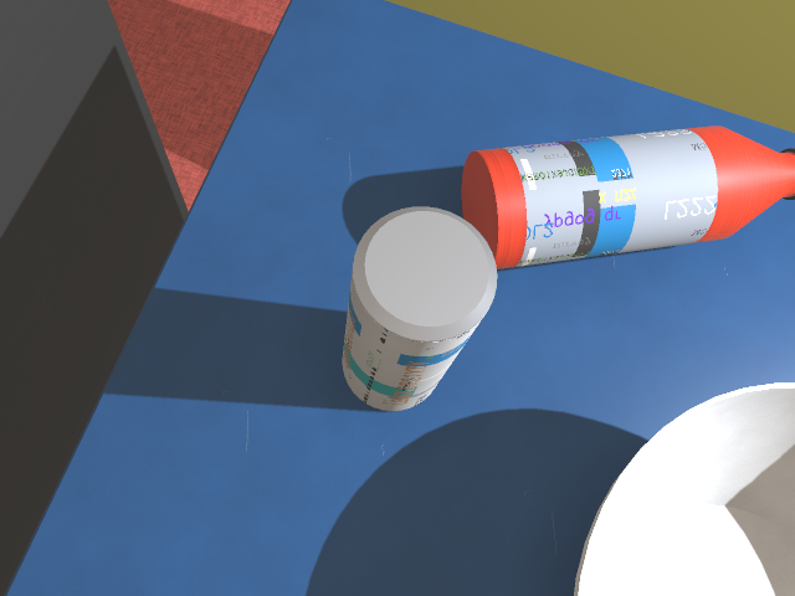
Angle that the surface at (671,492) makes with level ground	57°
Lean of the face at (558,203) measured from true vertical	64°
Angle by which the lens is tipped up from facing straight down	21°
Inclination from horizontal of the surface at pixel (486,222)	90°
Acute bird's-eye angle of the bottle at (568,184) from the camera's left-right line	11°
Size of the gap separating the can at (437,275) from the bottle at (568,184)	4.1 centimetres
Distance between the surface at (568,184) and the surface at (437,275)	13.3 centimetres
